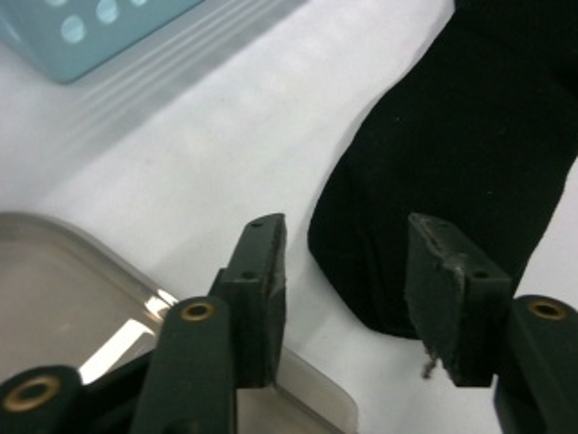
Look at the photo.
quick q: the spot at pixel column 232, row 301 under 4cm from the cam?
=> no
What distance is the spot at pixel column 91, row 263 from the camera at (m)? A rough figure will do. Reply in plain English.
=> In this image, the depth of the spot at pixel column 91, row 263 is roughly 0.13m.
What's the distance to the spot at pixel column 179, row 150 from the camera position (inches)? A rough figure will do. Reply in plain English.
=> Along the camera's viewing axis, the spot at pixel column 179, row 150 is 6in out.
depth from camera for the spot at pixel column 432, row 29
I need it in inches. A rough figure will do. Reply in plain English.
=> Measured from the camera, the spot at pixel column 432, row 29 is 8in away.
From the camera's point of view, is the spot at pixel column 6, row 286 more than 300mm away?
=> no
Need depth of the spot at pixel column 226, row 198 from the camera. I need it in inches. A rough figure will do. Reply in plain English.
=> The distance between the lens and the spot at pixel column 226, row 198 is 6in.
